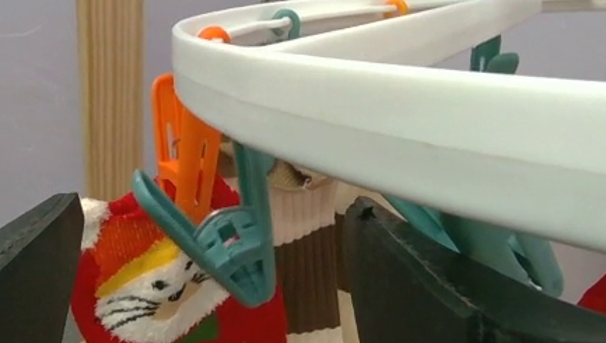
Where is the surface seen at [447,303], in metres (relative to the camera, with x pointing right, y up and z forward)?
(0.020, -0.018, 0.089)

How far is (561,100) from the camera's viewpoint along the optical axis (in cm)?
8.0

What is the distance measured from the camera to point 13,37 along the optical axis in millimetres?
581

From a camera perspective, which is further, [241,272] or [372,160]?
[241,272]

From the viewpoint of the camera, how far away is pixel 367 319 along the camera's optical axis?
133 mm

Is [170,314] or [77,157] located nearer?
[170,314]

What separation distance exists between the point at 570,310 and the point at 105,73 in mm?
389

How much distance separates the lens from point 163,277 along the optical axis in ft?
0.737

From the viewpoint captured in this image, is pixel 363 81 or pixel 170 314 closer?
pixel 363 81

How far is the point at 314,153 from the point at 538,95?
1.52 inches

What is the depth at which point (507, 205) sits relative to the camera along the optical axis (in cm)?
8.6

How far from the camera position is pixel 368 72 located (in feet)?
0.321

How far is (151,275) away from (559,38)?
39.7cm

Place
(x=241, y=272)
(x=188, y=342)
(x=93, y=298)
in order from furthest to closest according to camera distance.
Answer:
(x=188, y=342), (x=93, y=298), (x=241, y=272)

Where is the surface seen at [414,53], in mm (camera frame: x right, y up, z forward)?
(30, 32, 170)

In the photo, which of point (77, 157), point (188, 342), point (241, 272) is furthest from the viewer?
point (77, 157)

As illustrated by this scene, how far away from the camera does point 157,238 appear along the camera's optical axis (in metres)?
0.221

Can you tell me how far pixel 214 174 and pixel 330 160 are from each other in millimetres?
105

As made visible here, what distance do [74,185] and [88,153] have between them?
28.2 centimetres

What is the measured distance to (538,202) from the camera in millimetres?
83

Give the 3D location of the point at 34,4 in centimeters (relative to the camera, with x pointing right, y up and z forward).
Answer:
(-27.4, 17.0, 57.9)

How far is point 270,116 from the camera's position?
0.376 feet

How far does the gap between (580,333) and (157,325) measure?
7.35 inches
